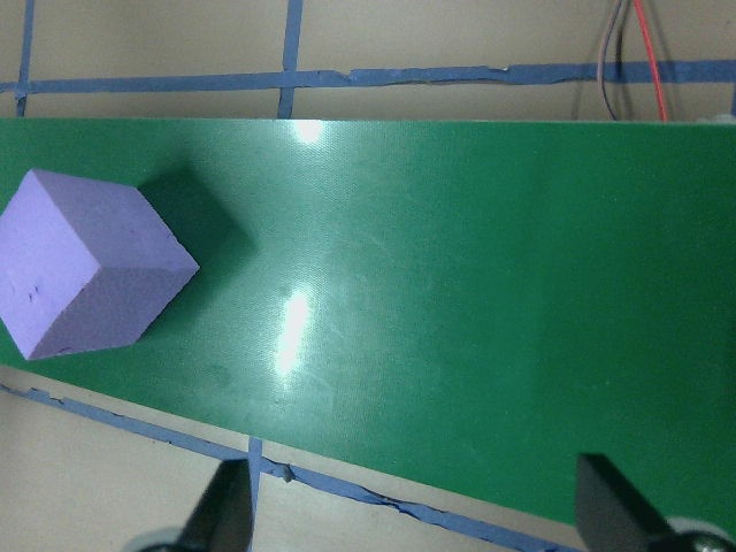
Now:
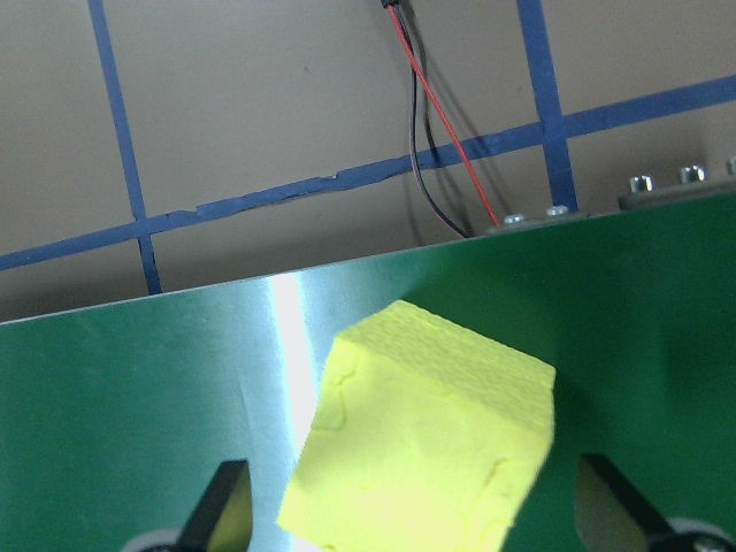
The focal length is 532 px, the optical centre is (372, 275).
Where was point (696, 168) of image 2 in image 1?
out of view
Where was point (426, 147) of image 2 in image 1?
[611, 60]
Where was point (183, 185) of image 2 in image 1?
[344, 46]
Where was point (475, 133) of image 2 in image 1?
[667, 57]
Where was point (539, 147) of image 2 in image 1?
[730, 85]
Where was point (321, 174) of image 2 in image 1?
[492, 64]
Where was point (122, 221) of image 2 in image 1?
[269, 69]
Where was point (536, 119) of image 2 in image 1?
[734, 56]
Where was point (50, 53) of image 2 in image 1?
out of view
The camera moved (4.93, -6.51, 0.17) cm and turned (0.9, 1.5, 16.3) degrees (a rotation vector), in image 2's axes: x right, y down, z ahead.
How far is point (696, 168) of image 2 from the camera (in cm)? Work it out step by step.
Same point in image 1: out of view, so can't triangulate
Depth: about 22.1 cm
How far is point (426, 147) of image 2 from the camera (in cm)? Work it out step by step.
Same point in image 1: (611, 60)
Lens distortion: small
Corrected for the turn = (611, 60) rotated by (-0.9, -1.5, -16.3) degrees = (526, 16)
Parallax in y = 16 - 147 = -131 px
Pixels from centre = 16 - 275 = -259 px
Depth = (focal length * move down - pixels from centre * move ahead) / parallax = (532 * (-6.51) - (-259) * 0.17) / (-131) = (-3463.32 - (-44.03)) / (-131) = -3419.29 / (-131) = 26.1 cm
